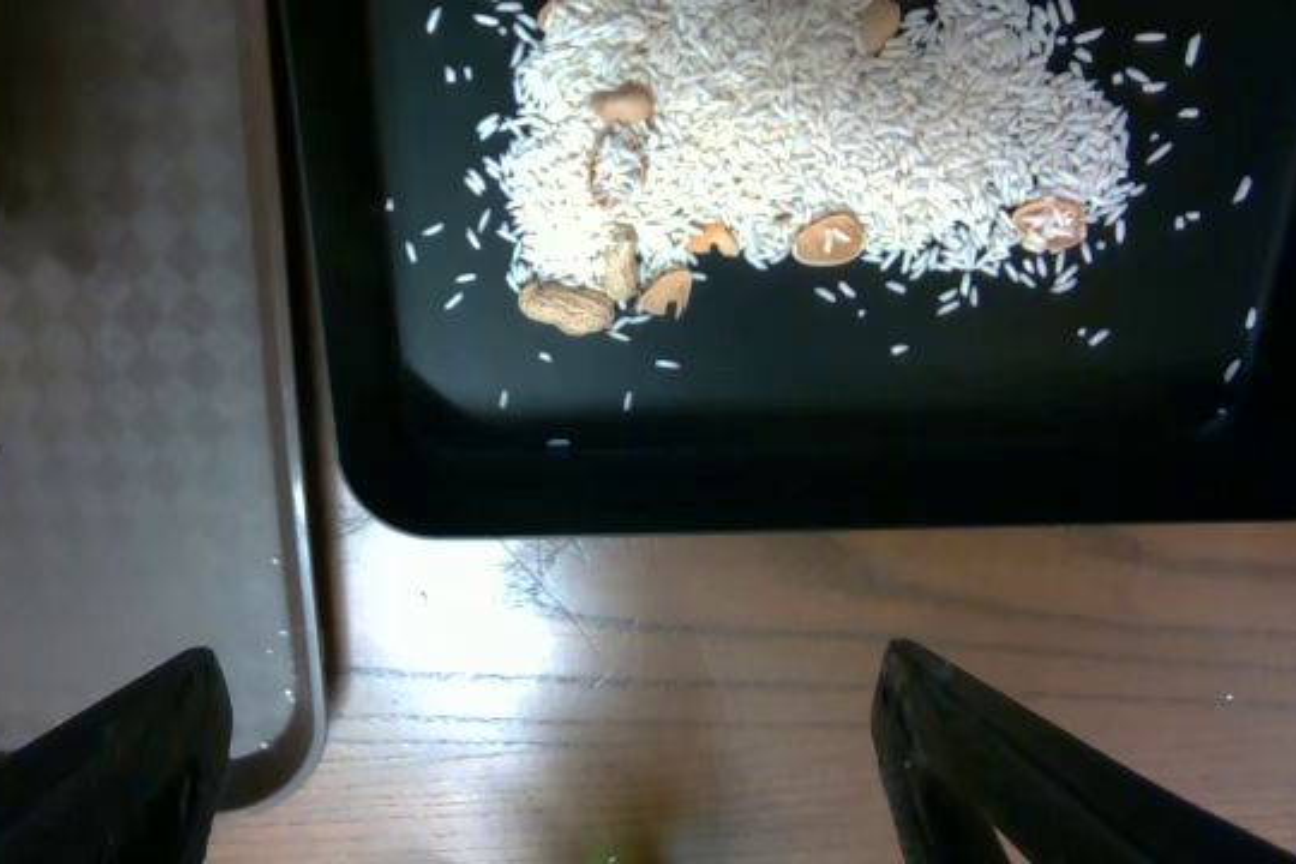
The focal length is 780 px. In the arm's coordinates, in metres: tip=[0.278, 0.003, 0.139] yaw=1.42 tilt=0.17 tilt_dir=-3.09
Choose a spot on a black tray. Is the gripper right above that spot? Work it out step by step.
Black tray: pixel (1009, 428)
Going straight down, the gripper lands at: (553, 414)
Error right in the image ≈ 0.137 m
Error up in the image ≈ -0.001 m
Image right, in the arm's axes = (cos(yaw), sin(yaw)) = (cos(1.42), sin(1.42)) = (0.150, 0.989)
Image up, in the arm's axes = (-sin(yaw), cos(yaw)) = (-0.989, 0.150)
Move = error right × image right + error up × image up = 0.137 × (0.150, 0.989) + (-0.001) × (-0.989, 0.150) = (0.022, 0.135) m
Goal = tip + move = (0.278, 0.003) + (0.022, 0.135) = (0.300, 0.138) m
Distance to move = √(0.022² + 0.135²) = 0.137 m
Lined up (within 0.02 m)? 0.137 ≥ 0.02, so no
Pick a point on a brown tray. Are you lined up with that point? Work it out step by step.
Brown tray: pixel (54, 524)
Going straight down, the gripper lands at: (553, 414)
Error right in the image ≈ -0.167 m
Error up in the image ≈ -0.042 m
Image right, in the arm's axes = (cos(yaw), sin(yaw)) = (cos(1.42), sin(1.42)) = (0.150, 0.989)
Image up, in the arm's axes = (-sin(yaw), cos(yaw)) = (-0.989, 0.150)
Move = error right × image right + error up × image up = -0.167 × (0.150, 0.989) + (-0.042) × (-0.989, 0.150) = (0.016, -0.171) m
Goal = tip + move = (0.278, 0.003) + (0.016, -0.171) = (0.294, -0.168) m
Distance to move = √(0.016² + (-0.171)²) = 0.172 m
Lined up (within 0.02 m)? 0.172 ≥ 0.02, so no
